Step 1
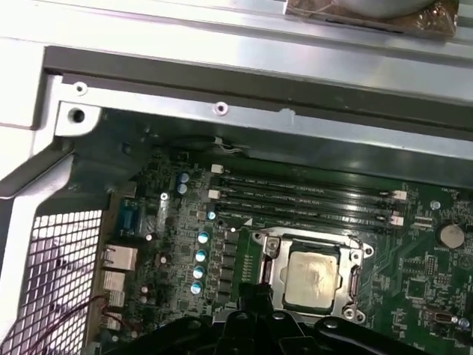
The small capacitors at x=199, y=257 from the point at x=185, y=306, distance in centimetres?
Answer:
Around 4.4 centimeters.
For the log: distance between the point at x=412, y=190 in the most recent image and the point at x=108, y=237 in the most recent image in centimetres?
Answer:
Just about 25.1 centimeters.
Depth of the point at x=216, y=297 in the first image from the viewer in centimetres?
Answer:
It's roughly 24.2 centimeters from the lens.
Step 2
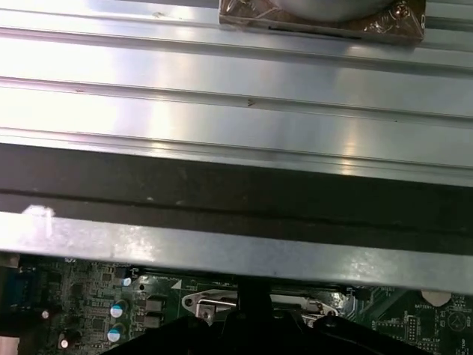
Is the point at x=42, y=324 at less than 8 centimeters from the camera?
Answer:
nope
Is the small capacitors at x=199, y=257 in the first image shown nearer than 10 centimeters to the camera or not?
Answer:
nope
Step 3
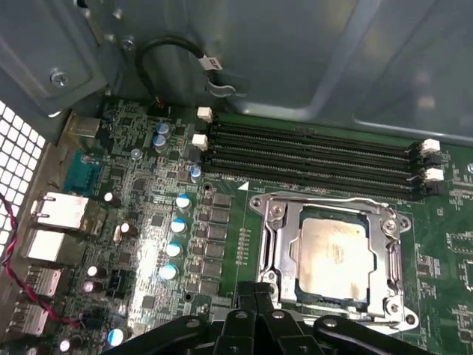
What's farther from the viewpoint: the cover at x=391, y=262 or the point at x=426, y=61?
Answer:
The cover at x=391, y=262, it's more distant.
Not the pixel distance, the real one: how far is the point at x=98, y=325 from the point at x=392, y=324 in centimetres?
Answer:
I'd say 16.0 centimeters.
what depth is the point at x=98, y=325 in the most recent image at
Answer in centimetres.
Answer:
Depth: 15.5 centimeters.
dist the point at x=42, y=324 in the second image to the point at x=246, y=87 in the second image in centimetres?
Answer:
21.4 centimeters or so.
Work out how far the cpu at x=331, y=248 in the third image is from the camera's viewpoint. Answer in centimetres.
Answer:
The camera is 17.2 centimeters from the cpu at x=331, y=248 in the third image.
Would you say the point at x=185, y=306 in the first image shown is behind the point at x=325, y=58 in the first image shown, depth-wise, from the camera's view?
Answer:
nope
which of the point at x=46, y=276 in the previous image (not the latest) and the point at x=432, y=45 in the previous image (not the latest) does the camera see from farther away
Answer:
The point at x=432, y=45 in the previous image (not the latest), by depth.
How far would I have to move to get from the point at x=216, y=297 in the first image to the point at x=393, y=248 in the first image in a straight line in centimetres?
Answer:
Looks like 15.4 centimeters.
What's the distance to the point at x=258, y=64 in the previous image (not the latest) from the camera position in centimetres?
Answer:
23.4 centimeters.
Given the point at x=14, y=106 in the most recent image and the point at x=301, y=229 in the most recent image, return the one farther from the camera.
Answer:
the point at x=301, y=229 in the most recent image
